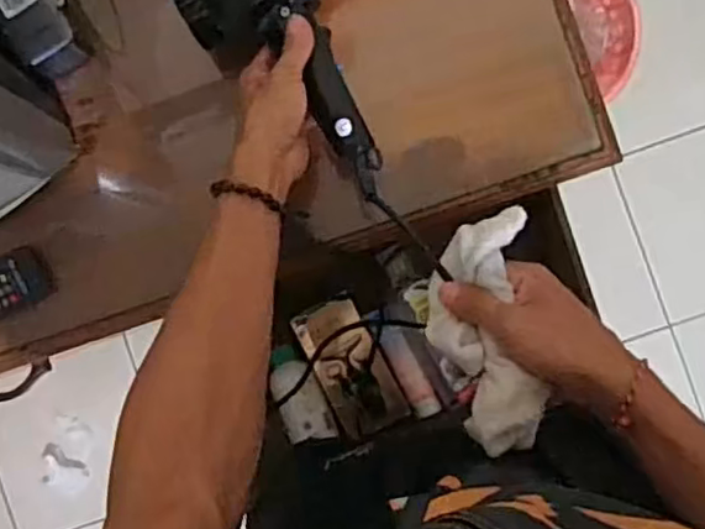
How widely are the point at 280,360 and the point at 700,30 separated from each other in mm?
1048

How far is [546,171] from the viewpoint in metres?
0.68

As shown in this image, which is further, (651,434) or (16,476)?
(16,476)

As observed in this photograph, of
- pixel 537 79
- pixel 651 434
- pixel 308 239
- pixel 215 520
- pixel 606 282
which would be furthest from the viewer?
pixel 606 282

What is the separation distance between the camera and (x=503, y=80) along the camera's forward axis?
2.245ft

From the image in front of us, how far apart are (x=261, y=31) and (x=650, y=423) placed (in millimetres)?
388

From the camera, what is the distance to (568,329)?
0.50 meters

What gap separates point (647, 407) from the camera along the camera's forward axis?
46.5 centimetres

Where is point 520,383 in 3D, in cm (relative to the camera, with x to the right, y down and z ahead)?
(10.5, 7.4, 49.9)

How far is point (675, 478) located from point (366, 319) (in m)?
0.38

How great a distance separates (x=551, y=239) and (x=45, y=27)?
470mm

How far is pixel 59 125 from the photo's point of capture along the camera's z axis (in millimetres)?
638

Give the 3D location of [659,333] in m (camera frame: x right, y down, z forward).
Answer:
(0.516, 0.115, 1.357)

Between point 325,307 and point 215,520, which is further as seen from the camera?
point 325,307

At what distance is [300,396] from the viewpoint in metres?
0.78

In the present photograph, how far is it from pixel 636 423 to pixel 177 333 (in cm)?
27.3

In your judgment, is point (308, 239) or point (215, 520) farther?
point (308, 239)

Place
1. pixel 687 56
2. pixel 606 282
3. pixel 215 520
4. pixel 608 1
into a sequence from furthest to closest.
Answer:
pixel 687 56 > pixel 606 282 > pixel 608 1 > pixel 215 520

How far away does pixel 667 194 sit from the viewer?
1.47m

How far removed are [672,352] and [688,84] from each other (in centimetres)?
47.6

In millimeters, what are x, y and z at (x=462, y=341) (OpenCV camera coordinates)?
(72, 51, 527)

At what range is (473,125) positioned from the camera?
68.8 cm

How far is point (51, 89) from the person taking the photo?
0.67 metres
